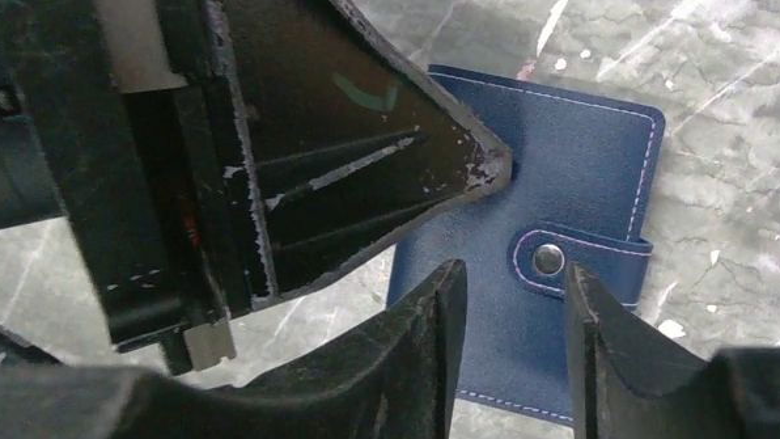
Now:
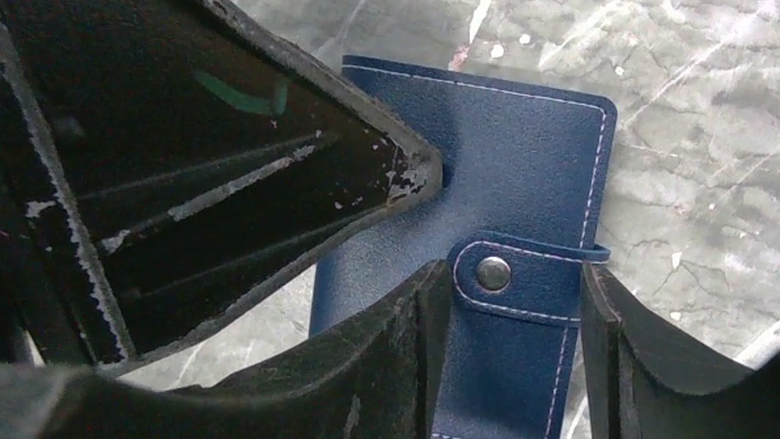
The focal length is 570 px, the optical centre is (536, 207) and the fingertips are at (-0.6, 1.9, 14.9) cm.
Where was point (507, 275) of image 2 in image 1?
[560, 261]
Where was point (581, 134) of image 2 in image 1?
[632, 139]
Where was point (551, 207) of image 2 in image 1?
[602, 203]
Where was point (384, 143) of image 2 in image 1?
[467, 139]
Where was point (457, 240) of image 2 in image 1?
[518, 228]
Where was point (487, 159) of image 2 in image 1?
[548, 158]
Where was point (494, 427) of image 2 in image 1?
[542, 395]
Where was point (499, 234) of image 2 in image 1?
[555, 224]
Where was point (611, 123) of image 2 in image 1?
[660, 131]
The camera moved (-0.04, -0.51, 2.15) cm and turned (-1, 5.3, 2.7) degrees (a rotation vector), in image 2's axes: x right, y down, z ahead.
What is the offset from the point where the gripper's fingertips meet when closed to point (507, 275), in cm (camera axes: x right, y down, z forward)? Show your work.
Same point in image 1: (560, 261)
Lens distortion: small
Without the rotation = (560, 261) rotated by (1, -5.3, -2.7) degrees = (510, 251)
Shift in y = 251 - 275 = -24 px
Pixels from centre = 251 - 207 = 44 px
Depth = (focal length * move down - pixels from centre * move ahead) / shift = (570 * (-0.51) - 44 * 2.15) / (-24) = (-290.7 - 94.6) / (-24) = -385.3 / (-24) = 16.1 cm
Right of the camera = (x - centre x) * depth / focal length = (507 - 536) * 16.1 / 570 = -0.8 cm
Down from the camera = (y - centre y) * depth / focal length = (275 - 207) * 16.1 / 570 = 1.9 cm
From the fingertips = (right, down, depth) - fingertips = (-0.8, 1.9, 16.1) - (-0.6, 1.9, 14.9) = (-0.2, 0.0, 1.2) cm
Would closing now pinch that exact spot? maybe
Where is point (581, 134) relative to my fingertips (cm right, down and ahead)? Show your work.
Same point in image 1: (632, 139)
Lens distortion: small
Without the rotation = (632, 139) rotated by (1, -5.3, -2.7) degrees = (575, 127)
Shift in y = 127 - 134 = -7 px, too small to triangulate
Depth by eye: about 15.2 cm
Right of the camera = (x - centre x) * depth / focal length = (581 - 536) * 15.2 / 570 = 1.2 cm
Down from the camera = (y - centre y) * depth / focal length = (134 - 207) * 15.2 / 570 = -1.9 cm
From the fingertips = (right, down, depth) - fingertips = (1.2, -1.9, 15.2) - (-0.6, 1.9, 14.9) = (1.8, -3.8, 0.3) cm
Would closing now pinch that exact spot? no
